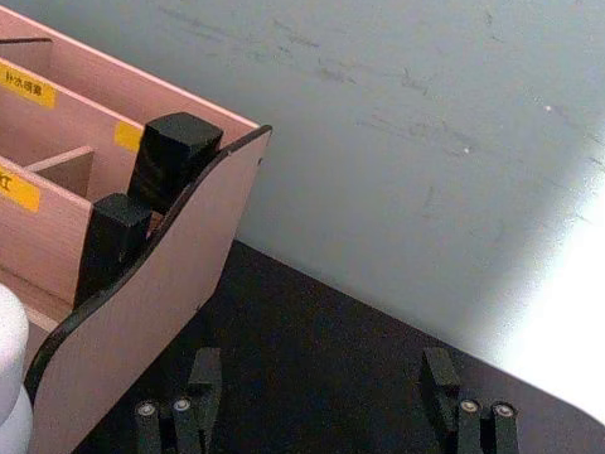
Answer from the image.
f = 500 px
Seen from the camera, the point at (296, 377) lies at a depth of 34 cm.
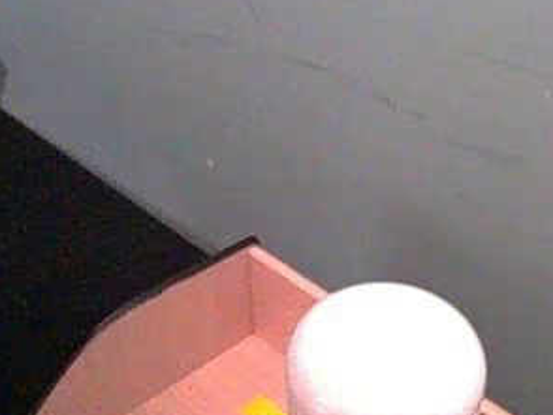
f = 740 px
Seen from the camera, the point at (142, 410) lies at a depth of 33 cm.
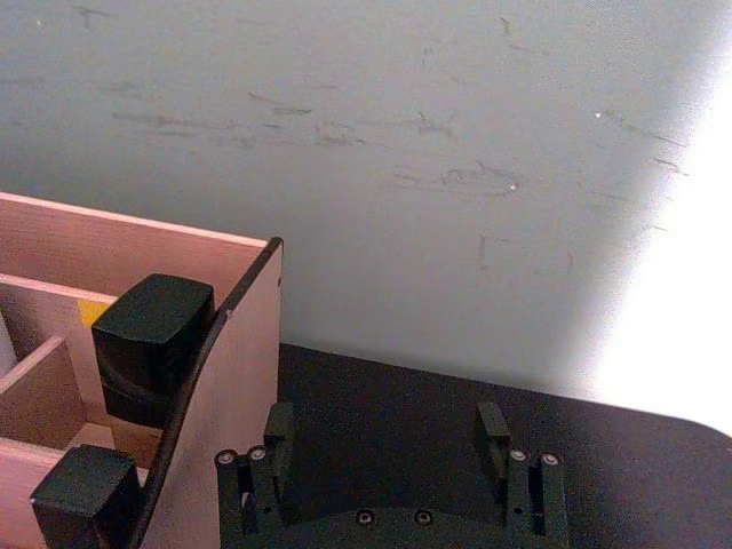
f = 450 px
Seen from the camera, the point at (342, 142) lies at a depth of 29 cm.
